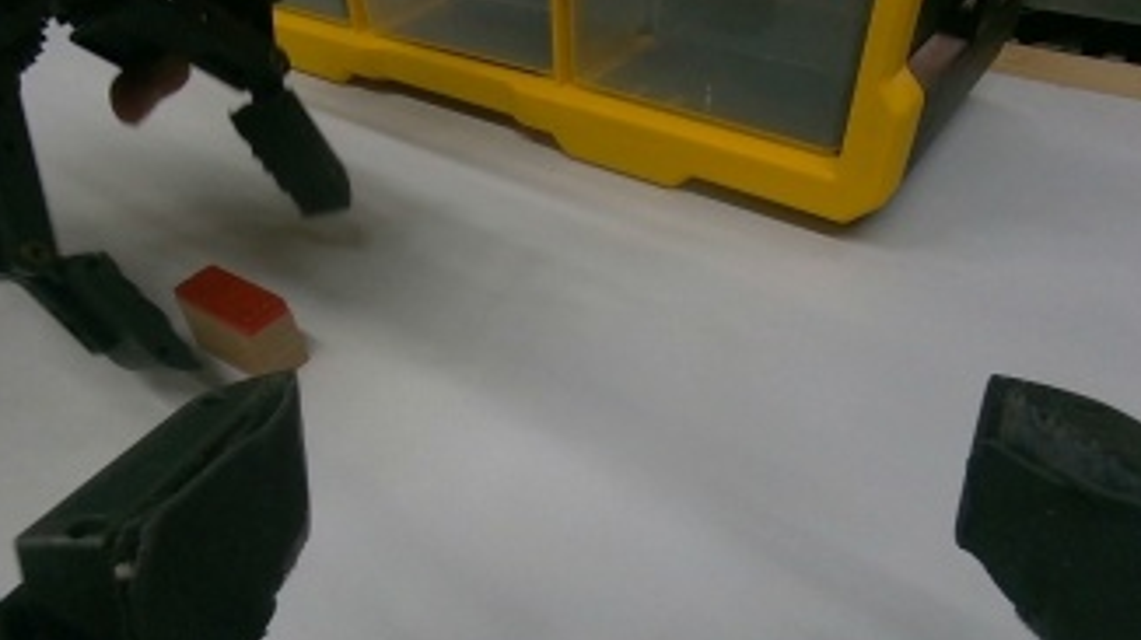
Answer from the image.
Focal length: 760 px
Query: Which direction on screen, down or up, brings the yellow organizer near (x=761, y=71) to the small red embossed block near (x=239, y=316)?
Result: Down
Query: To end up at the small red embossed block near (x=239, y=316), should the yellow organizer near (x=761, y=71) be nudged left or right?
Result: Left
